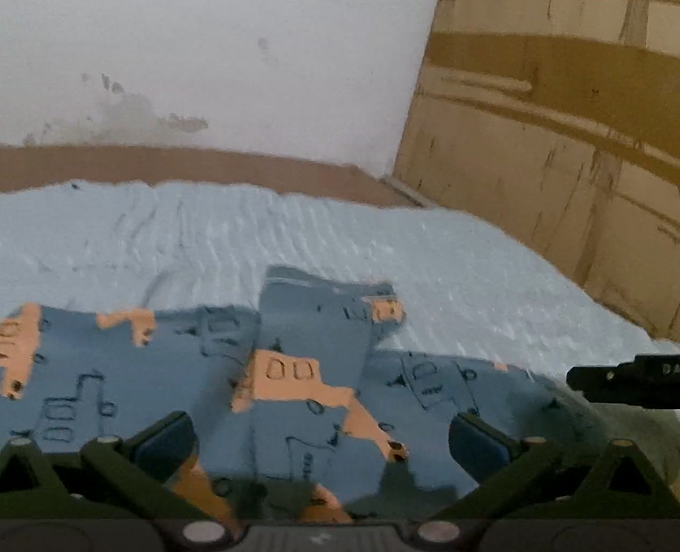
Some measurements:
Question: Work out how far the pale blue bedspread @ (x=373, y=237) is from the camera's viewpoint. Round it.
Answer: 0.56m

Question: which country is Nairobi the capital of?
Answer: Kenya

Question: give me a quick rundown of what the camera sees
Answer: A dark blue printed piece of fabric is lying on a light blue sheet, with the dark gripper jaws in the foreground. Behind it there's a white wall with some stained patches, and a worn brown panel on the right. A black object pokes in from the right edge.

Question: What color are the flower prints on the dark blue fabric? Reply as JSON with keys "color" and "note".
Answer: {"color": null, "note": "The prints aren't flowers, they look like cartoon vehicles, some filled in orange and others just dark outlines."}

Question: Depth reading at point (x=411, y=5)? Round it.
Answer: 1.30m

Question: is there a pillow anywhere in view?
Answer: No, no pillow in view.

